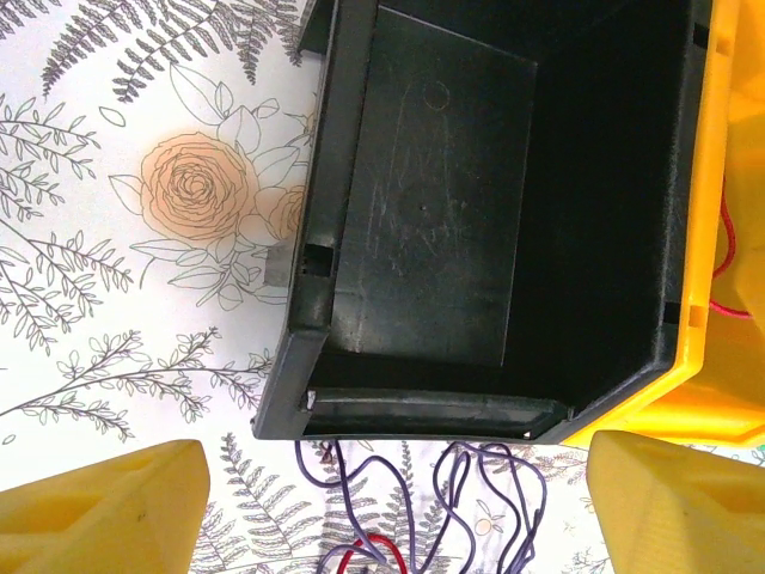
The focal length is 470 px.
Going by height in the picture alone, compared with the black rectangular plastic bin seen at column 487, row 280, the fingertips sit lower.
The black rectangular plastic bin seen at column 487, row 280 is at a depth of 0.207 m.
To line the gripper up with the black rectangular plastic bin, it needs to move 0.042 m right.
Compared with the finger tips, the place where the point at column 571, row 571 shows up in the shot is lower.
